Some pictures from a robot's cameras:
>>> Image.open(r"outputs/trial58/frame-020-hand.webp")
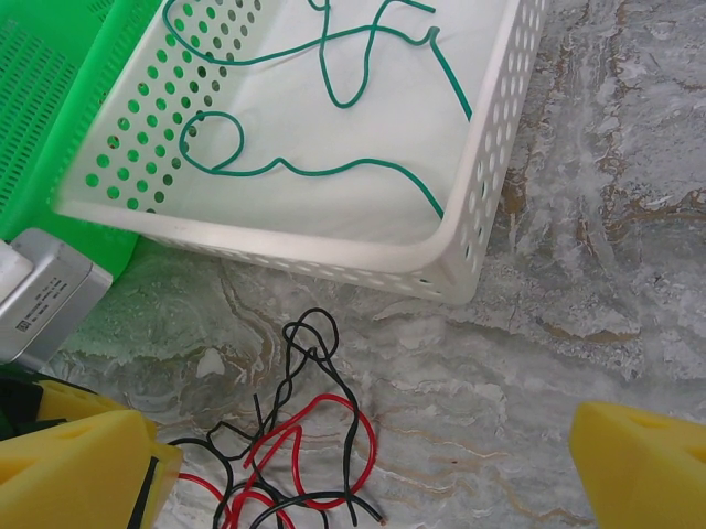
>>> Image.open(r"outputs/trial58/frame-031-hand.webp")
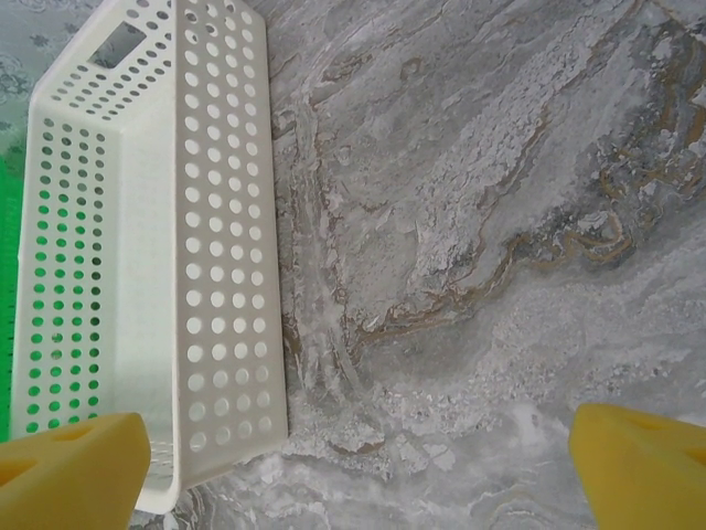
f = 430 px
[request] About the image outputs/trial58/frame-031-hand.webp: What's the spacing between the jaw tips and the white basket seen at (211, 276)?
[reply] About 6.7 in straight-line.
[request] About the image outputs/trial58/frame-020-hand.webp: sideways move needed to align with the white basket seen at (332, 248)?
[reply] About 0.3 in left.
